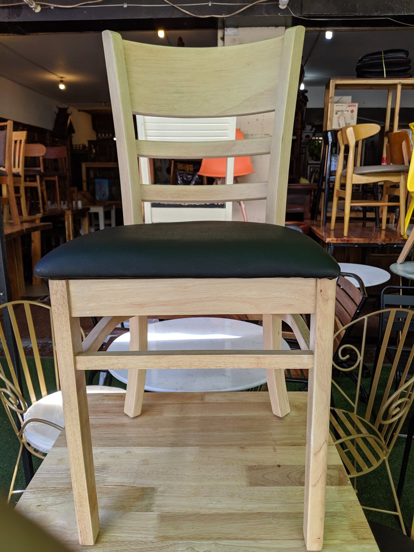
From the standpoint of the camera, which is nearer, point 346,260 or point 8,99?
point 346,260

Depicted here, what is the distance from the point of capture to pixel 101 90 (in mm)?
8391

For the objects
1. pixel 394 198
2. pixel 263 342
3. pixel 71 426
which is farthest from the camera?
pixel 394 198

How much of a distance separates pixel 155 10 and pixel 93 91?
6.11m

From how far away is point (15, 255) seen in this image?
3818 mm

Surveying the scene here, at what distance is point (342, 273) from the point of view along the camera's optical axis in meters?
1.94

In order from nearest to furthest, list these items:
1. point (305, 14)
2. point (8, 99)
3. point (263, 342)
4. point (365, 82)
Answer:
point (263, 342) < point (305, 14) < point (365, 82) < point (8, 99)

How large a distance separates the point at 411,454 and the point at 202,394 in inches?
39.7

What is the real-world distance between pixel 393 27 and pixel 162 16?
67.8 inches

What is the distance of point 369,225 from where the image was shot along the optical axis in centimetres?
405

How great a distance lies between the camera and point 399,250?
4117 millimetres

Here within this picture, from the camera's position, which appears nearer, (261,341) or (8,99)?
(261,341)

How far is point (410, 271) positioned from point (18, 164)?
4.30m

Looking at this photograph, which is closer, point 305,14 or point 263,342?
point 263,342

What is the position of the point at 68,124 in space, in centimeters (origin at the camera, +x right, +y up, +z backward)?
(-315, 344, -960)

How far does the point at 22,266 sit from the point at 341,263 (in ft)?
9.36

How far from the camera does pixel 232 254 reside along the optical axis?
0.62 meters

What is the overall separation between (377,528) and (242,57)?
3.67 ft

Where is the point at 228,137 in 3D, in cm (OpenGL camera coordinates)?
(11, 70, -213)

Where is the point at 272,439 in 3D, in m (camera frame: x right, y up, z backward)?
(0.15, -0.39, -0.99)

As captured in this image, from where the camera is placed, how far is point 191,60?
964 mm

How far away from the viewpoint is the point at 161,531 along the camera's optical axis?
2.46 feet

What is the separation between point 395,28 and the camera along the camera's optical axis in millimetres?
3193
